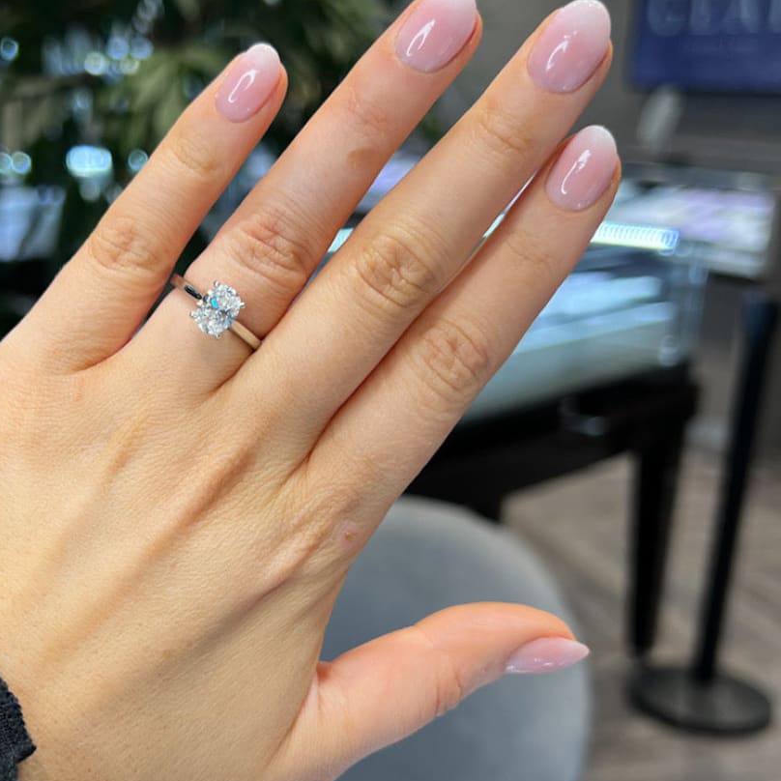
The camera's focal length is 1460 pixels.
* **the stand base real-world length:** 0.34 meters
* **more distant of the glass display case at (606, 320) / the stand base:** The stand base
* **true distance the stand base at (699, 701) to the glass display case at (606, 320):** 1.09 meters
